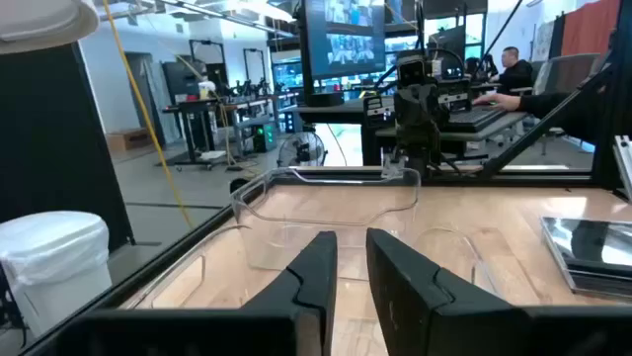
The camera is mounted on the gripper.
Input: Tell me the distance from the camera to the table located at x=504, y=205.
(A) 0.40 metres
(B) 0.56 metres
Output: B
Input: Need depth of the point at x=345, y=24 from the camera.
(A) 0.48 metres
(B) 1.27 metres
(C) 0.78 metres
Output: B
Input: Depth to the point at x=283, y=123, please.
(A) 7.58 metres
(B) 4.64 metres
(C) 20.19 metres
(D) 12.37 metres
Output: B
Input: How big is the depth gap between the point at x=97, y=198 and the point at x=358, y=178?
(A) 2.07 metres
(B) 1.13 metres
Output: B
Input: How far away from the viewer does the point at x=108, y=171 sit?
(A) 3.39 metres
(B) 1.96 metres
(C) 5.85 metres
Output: B
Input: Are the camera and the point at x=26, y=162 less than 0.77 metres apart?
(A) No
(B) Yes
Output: A
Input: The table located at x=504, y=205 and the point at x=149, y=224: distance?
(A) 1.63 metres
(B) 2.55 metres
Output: B
